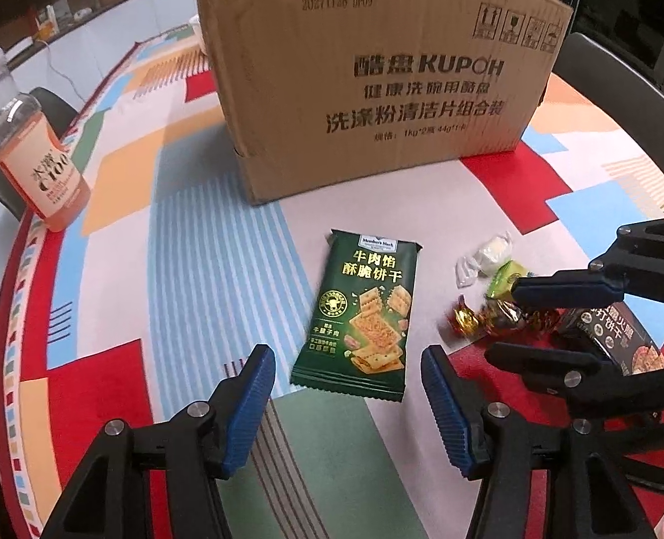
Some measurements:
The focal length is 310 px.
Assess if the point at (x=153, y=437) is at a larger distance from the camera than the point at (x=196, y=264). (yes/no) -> No.
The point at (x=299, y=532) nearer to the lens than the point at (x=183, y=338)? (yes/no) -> Yes.
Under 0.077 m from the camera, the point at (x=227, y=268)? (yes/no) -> No.
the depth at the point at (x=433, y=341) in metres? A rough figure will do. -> 0.15
